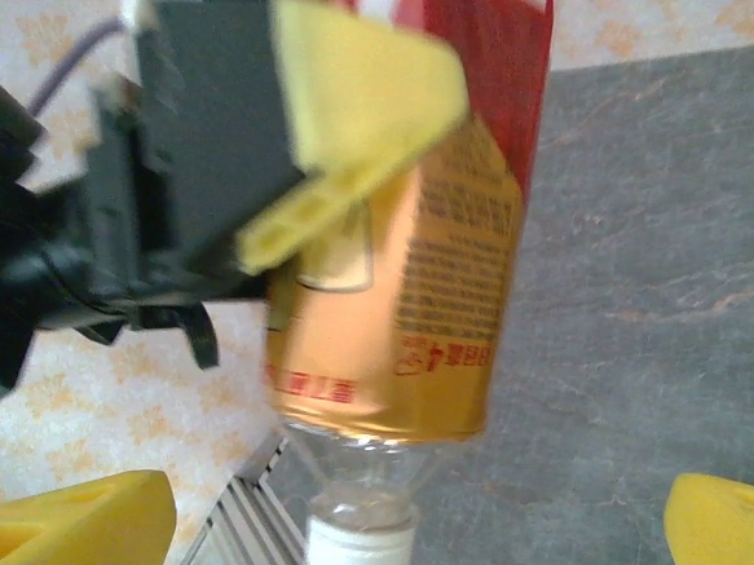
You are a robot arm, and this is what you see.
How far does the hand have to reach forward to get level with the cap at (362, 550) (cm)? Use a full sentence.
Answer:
Projected onto the approach axis, the distance from the fingertips to the cap at (362, 550) comes to 2.4 centimeters.
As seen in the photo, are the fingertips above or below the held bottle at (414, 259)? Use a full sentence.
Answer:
In the photo, the fingertips are below the held bottle at (414, 259).
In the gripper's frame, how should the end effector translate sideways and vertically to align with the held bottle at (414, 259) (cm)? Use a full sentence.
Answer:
To line the gripper up with the held bottle at (414, 259) in its own frame, it should move 0.1 centimeters left and 3.2 centimeters up.
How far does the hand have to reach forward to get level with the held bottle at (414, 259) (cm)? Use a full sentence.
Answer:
Projected onto the approach axis, the distance from the fingertips to the held bottle at (414, 259) comes to 4.0 centimeters.
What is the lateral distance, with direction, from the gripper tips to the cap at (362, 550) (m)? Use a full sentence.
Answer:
The horizontal offset in the image from the tool tip to the cap at (362, 550) is 0.015 meters left.
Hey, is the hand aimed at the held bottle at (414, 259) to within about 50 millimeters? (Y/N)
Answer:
Y
